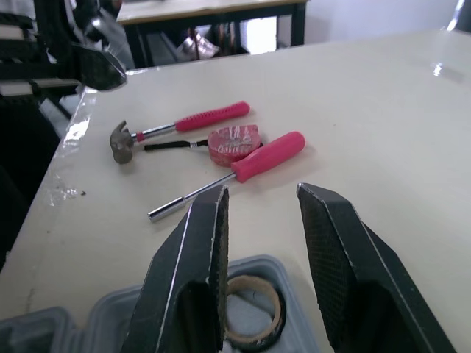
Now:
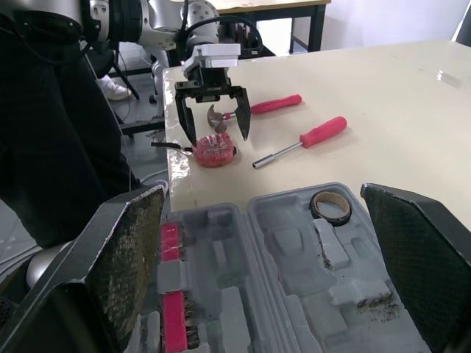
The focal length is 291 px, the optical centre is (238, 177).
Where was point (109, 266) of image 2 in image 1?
on the gripper
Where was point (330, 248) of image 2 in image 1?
out of view
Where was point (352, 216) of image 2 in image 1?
[284, 332]
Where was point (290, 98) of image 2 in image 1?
[232, 107]
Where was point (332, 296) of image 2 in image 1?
out of view
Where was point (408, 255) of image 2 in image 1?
on the gripper
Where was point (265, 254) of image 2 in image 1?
out of view
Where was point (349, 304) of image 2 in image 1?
out of view
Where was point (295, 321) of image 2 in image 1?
out of view
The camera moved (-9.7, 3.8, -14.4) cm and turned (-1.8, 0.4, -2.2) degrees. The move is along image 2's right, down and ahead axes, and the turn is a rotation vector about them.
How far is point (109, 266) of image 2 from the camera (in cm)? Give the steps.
In image 1: it moves with the camera, so can't triangulate
Depth: about 6.1 cm
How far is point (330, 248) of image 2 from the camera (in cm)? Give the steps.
In image 1: out of view, so can't triangulate
Depth: about 26.8 cm
